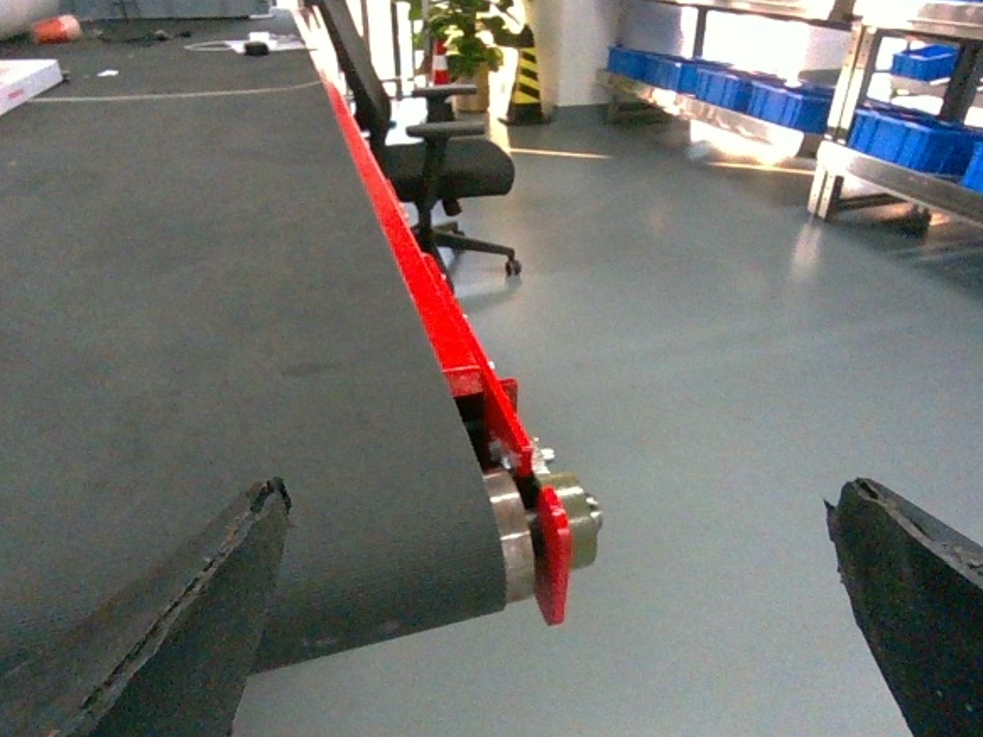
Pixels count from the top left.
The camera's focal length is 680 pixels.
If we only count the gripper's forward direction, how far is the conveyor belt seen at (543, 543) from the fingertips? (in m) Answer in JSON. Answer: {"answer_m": 0.23}
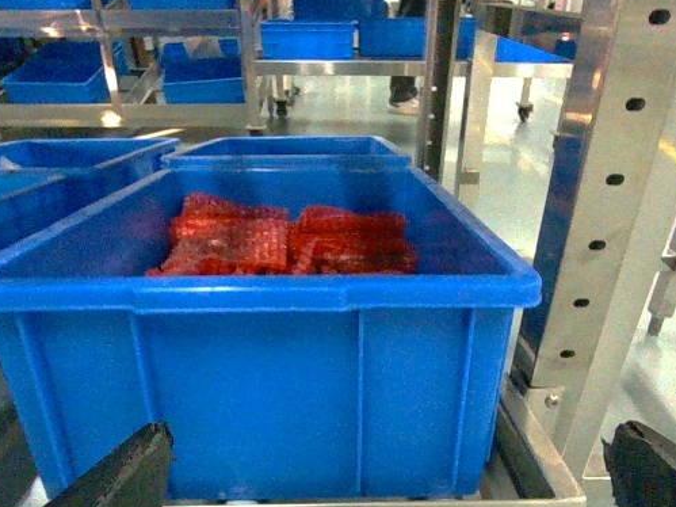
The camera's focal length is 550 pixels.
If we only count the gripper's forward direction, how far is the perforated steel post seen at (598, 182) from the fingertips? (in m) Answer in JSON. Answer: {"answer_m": 0.30}
